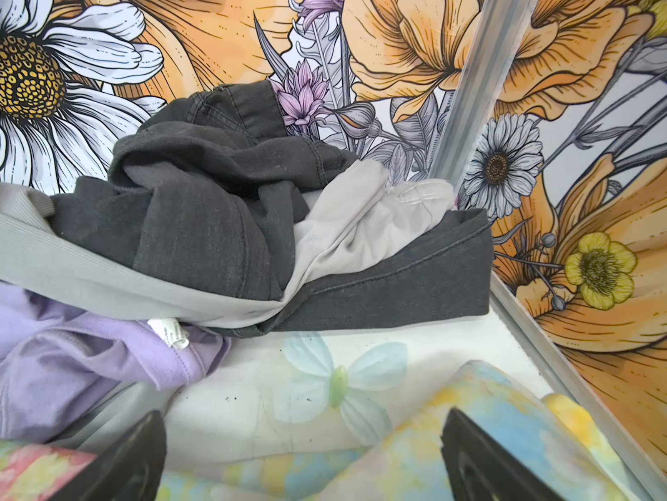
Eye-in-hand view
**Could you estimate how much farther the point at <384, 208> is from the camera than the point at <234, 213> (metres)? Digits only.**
0.116

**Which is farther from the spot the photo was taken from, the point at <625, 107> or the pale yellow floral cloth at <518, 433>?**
point at <625, 107>

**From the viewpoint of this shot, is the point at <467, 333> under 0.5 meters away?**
yes

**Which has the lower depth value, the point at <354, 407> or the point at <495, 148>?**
point at <354, 407>

